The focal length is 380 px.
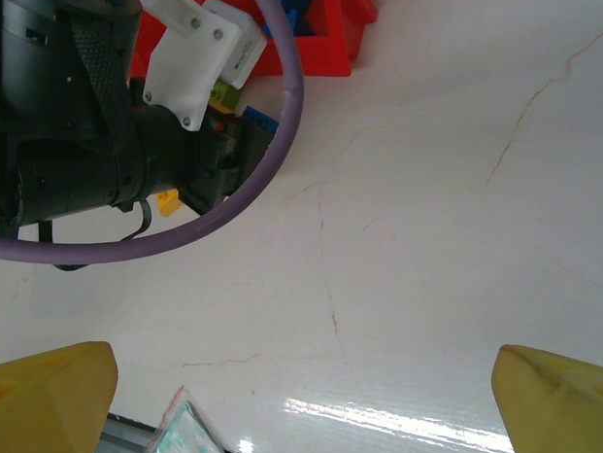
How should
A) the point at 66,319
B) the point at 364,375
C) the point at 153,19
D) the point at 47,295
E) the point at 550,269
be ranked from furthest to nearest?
1. the point at 47,295
2. the point at 66,319
3. the point at 153,19
4. the point at 364,375
5. the point at 550,269

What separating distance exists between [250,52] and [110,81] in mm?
105

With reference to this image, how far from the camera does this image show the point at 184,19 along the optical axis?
21.1 cm

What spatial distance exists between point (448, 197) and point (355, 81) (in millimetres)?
120

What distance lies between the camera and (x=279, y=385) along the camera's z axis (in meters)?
0.312

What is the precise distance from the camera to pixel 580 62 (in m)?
0.228

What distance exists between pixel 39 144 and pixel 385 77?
0.232 metres

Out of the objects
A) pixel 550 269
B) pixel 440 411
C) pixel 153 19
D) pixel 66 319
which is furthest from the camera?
pixel 66 319

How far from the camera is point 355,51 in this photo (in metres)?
0.299

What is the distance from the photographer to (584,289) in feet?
0.709

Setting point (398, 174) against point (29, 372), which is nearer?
point (29, 372)

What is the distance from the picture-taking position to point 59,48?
142 millimetres

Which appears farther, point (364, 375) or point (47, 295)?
point (47, 295)

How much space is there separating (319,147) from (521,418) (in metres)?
0.257

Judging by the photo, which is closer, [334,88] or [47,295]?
[334,88]

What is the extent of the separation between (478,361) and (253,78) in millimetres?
299

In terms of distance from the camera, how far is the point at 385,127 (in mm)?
287

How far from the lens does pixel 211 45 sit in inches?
8.56

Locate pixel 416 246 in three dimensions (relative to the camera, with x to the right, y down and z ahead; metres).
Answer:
(0.080, 0.014, 0.267)

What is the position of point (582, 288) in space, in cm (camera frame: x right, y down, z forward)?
(16.0, 3.5, 21.6)

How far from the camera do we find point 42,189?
0.176 meters

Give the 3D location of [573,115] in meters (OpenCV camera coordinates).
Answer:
(0.163, -0.067, 0.227)

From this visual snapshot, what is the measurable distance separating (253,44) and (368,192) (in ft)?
0.428
